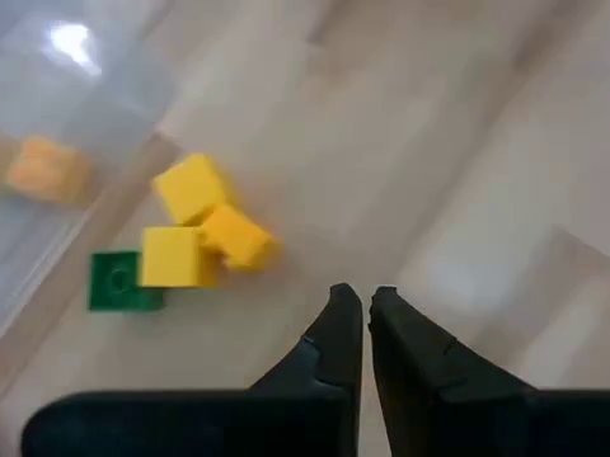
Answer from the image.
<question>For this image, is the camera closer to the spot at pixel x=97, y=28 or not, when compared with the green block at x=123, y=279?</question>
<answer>No</answer>
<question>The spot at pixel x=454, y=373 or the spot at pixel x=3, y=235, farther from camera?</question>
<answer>The spot at pixel x=3, y=235</answer>
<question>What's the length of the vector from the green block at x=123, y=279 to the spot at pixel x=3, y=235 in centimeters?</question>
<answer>Around 10.2 centimeters</answer>
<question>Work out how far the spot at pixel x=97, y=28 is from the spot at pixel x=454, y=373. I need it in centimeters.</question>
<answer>Around 30.7 centimeters</answer>
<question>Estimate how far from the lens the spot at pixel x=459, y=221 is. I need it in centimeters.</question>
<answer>Around 21.6 centimeters</answer>
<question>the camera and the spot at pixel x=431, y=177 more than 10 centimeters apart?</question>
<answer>Yes</answer>
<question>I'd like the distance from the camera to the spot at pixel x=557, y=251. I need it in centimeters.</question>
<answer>Around 20.5 centimeters</answer>
